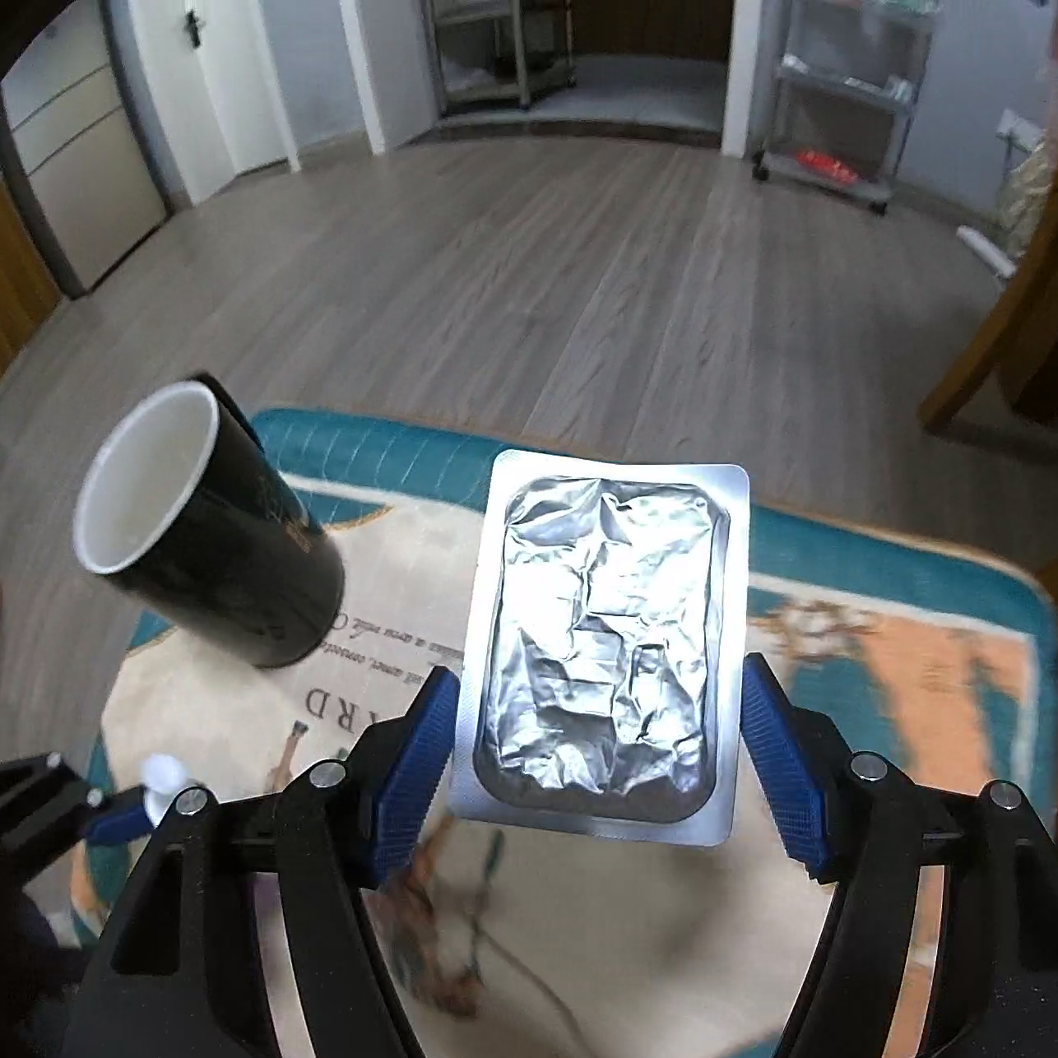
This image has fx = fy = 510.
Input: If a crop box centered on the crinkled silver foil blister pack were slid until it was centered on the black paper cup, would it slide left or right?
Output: left
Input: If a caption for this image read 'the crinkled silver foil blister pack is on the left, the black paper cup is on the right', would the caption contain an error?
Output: yes
